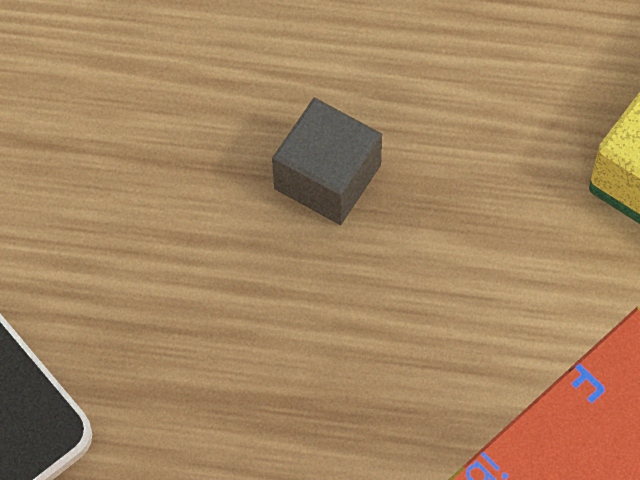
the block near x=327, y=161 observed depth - 71.8 cm
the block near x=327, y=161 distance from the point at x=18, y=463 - 14.4 cm
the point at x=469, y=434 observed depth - 70.6 cm
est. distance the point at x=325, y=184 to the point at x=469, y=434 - 9.7 cm
